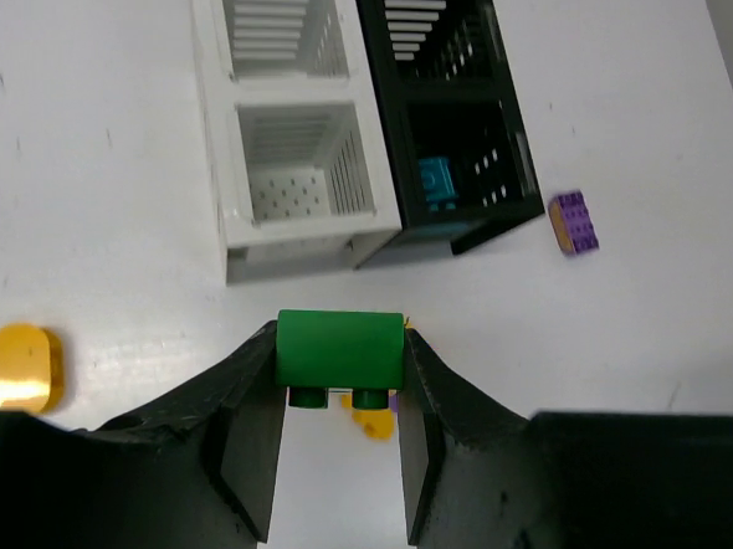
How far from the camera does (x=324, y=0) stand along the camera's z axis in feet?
1.11

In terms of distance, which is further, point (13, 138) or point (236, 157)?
point (13, 138)

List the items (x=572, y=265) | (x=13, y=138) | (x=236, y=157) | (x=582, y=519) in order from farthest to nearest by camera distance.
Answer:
(x=572, y=265)
(x=13, y=138)
(x=236, y=157)
(x=582, y=519)

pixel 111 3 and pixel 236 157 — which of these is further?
pixel 111 3

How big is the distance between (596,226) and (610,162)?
0.08m

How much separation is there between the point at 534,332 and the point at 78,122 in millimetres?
438

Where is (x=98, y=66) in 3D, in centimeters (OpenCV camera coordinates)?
(-22.0, -17.1, 39.8)

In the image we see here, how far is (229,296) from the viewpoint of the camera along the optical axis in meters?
0.39

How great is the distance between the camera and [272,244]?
31.3 cm

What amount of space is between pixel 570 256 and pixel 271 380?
450 millimetres

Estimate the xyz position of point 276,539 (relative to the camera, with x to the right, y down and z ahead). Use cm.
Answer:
(-6.9, 20.3, 36.6)

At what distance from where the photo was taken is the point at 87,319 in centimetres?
35.8

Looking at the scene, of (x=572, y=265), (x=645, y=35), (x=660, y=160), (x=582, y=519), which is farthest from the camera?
(x=645, y=35)

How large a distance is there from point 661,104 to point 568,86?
13.4 cm

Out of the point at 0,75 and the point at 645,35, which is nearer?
the point at 0,75

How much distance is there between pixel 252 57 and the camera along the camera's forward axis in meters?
0.39

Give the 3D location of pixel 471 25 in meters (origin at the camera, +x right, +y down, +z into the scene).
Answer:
(0.079, -0.188, 0.370)

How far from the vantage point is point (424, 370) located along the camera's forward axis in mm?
104

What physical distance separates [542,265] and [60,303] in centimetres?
42.4

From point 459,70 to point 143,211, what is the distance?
278mm

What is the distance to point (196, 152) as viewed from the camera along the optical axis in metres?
0.41

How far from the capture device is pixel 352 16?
0.33 m

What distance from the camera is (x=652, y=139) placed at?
22.44 inches
